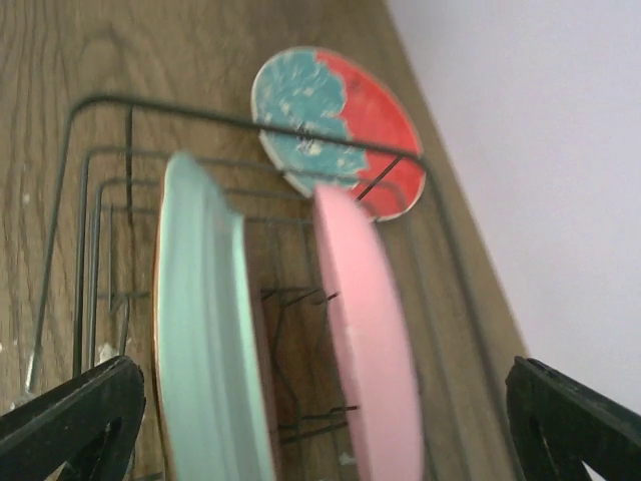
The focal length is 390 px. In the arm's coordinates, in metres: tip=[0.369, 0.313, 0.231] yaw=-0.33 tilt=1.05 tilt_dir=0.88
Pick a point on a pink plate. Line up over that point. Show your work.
Pink plate: at (373, 350)
Going straight down, the gripper lands at: (254, 400)
Error right in the picture: about 0.042 m
Error up in the picture: about 0.020 m
Picture right, in the arm's axes = (cos(yaw), sin(yaw)) = (cos(-0.33), sin(-0.33)) = (0.946, -0.324)
Picture up, in the arm's axes = (-sin(yaw), cos(yaw)) = (0.324, 0.946)
Move = error right * picture right + error up * picture up = 0.042 * (0.946, -0.324) + 0.020 * (0.324, 0.946) = (0.046, 0.005) m
New position = tip + move = (0.369, 0.313) + (0.046, 0.005) = (0.415, 0.318) m
Length of the move = sqrt(0.046^2 + 0.005^2) = 0.046 m
Lined up to begin with (within 0.02 m)? 0.046 >= 0.02, so no
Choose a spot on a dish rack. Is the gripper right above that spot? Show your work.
Dish rack: at (116, 202)
Going straight down, the gripper lands at: (254, 400)
Error right in the picture: about -0.059 m
Error up in the picture: about 0.151 m
Picture right, in the arm's axes = (cos(yaw), sin(yaw)) = (cos(-0.33), sin(-0.33)) = (0.946, -0.324)
Picture up, in the arm's axes = (-sin(yaw), cos(yaw)) = (0.324, 0.946)
Move = error right * picture right + error up * picture up = -0.059 * (0.946, -0.324) + 0.151 * (0.324, 0.946) = (-0.007, 0.162) m
New position = tip + move = (0.369, 0.313) + (-0.007, 0.162) = (0.362, 0.475) m
Length of the move = sqrt((-0.007)^2 + 0.162^2) = 0.162 m
Lined up (within 0.02 m)? 0.162 >= 0.02, so no
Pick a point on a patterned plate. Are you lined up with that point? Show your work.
Patterned plate: at (307, 87)
Going straight down, the gripper lands at: (254, 400)
Error right in the picture: about 0.087 m
Error up in the picture: about 0.346 m
Picture right, in the arm's axes = (cos(yaw), sin(yaw)) = (cos(-0.33), sin(-0.33)) = (0.946, -0.324)
Picture up, in the arm's axes = (-sin(yaw), cos(yaw)) = (0.324, 0.946)
Move = error right * picture right + error up * picture up = 0.087 * (0.946, -0.324) + 0.346 * (0.324, 0.946) = (0.194, 0.299) m
New position = tip + move = (0.369, 0.313) + (0.194, 0.299) = (0.563, 0.612) m
Length of the move = sqrt(0.194^2 + 0.299^2) = 0.356 m
Lined up (within 0.02 m)? 0.356 >= 0.02, so no
